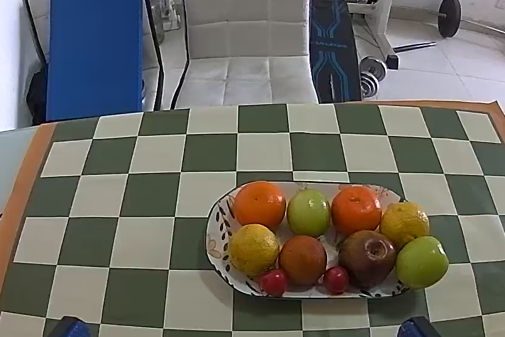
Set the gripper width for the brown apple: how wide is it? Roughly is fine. 6 cm or so.
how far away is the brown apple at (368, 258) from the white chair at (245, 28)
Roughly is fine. Straight line: 94 cm.
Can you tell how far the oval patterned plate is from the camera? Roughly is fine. Depth: 46 cm.
